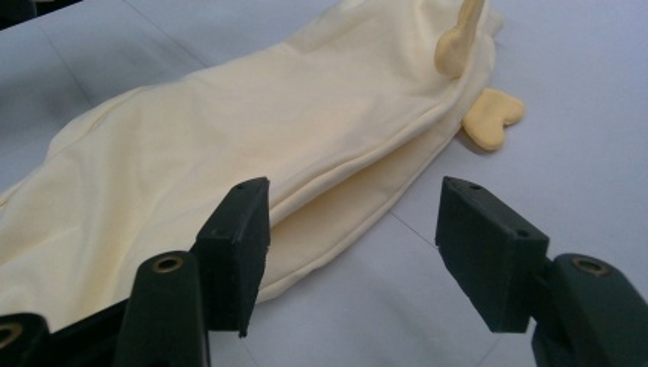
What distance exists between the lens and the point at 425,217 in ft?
0.544

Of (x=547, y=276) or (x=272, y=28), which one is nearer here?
(x=547, y=276)

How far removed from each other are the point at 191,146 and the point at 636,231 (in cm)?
22.5

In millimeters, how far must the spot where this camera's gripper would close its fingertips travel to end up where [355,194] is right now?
51

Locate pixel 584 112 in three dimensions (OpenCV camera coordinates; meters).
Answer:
(0.156, -0.042, 0.197)

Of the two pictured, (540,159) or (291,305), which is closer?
(291,305)

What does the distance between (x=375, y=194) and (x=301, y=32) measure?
15.5 cm

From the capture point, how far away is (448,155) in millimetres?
189

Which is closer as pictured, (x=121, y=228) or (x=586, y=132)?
(x=121, y=228)

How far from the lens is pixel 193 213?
6.35 inches

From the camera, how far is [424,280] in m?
0.147

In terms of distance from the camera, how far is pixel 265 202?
0.090 metres

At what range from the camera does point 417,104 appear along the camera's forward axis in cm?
16.8

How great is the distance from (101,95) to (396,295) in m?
0.284

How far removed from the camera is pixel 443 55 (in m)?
0.157

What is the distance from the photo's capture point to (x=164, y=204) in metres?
0.169

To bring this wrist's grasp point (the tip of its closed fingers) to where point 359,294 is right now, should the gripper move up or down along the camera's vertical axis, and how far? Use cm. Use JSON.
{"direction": "down", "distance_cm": 4.3}

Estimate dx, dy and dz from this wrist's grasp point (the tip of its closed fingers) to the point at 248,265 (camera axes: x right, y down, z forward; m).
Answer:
(-0.026, 0.012, -0.038)

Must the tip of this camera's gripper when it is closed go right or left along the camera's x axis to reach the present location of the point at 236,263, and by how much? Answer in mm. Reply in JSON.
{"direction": "left", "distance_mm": 27}

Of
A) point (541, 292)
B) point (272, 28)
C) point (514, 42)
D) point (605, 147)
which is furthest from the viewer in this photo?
point (272, 28)

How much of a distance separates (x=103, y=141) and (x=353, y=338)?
16.3 cm

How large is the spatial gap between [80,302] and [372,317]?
4.65 inches

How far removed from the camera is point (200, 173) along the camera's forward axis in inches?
6.95

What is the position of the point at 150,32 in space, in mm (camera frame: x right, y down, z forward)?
(-176, -152, 335)

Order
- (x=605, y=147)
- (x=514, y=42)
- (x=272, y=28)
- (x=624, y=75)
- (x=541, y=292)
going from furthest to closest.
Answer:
(x=272, y=28)
(x=514, y=42)
(x=624, y=75)
(x=605, y=147)
(x=541, y=292)

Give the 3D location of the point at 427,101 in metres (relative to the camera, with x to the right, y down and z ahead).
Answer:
(0.052, -0.041, 0.168)

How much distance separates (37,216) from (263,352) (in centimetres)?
13.1
